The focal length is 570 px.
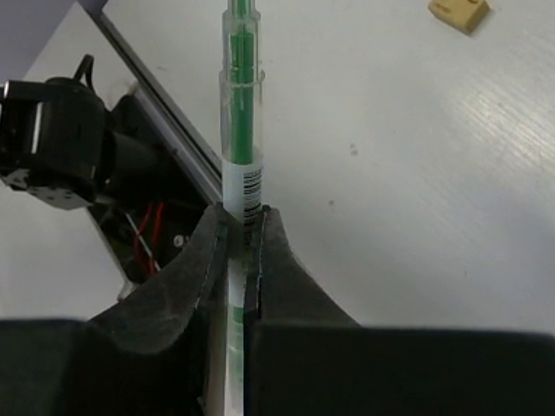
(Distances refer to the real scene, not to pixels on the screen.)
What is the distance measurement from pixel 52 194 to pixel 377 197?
0.233m

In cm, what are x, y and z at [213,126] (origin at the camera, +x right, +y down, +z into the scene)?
(-5.5, -7.0, 48.8)

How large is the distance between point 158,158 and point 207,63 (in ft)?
0.328

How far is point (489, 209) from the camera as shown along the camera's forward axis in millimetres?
336

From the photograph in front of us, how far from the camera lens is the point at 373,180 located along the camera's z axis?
38.5 cm

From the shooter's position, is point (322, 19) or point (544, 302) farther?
point (322, 19)

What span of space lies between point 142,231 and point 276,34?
0.668 feet

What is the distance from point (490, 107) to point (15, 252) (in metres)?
0.521

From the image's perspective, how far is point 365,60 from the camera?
1.335 feet

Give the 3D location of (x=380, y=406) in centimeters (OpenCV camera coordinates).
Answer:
(0.6, 1.1, 3.2)

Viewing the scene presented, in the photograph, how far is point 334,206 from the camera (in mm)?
400

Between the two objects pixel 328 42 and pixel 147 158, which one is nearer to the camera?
pixel 328 42

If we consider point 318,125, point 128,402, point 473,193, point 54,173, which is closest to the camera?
point 128,402

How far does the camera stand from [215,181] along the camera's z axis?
18.50 inches

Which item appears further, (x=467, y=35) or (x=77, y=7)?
(x=77, y=7)

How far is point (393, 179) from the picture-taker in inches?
14.83

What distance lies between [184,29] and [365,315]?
12.92 inches

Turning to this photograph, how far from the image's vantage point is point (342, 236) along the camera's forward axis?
0.391m

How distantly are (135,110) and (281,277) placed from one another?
477 mm

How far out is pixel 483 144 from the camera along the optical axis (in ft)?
1.131

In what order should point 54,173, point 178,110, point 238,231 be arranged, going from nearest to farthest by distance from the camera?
point 238,231 < point 54,173 < point 178,110

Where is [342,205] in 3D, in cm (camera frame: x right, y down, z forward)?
(4.5, -0.3, 39.6)

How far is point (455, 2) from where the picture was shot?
360 millimetres
